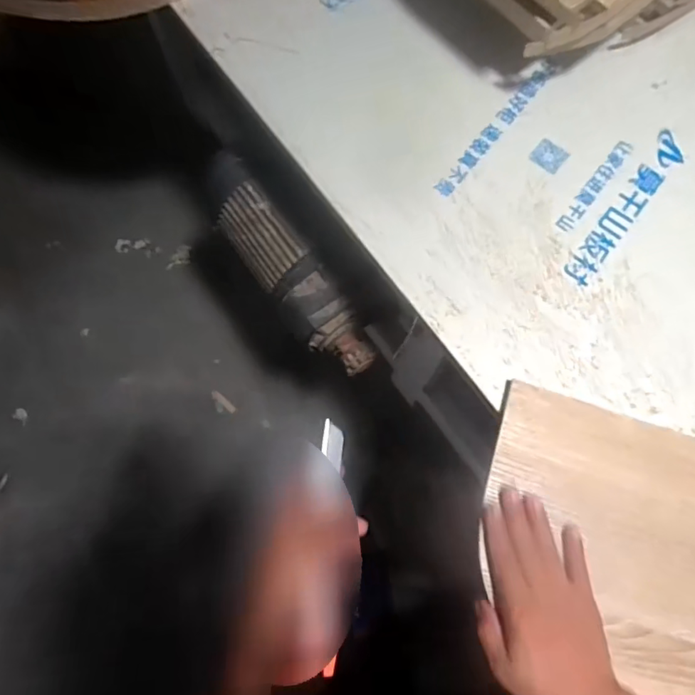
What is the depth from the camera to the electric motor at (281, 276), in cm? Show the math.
Opposite edges: (212, 162), (362, 371)
Real size parallel to the image plane ≈ 37.3 cm
Size in pixels = sqrt((362 - 212)^2 + (371 - 162)^2) = 257 px
Focal length ≈ 520 px
Distance = focal length * real size / size in pixels = 520 * 37.3 / 257 = 75.5 cm
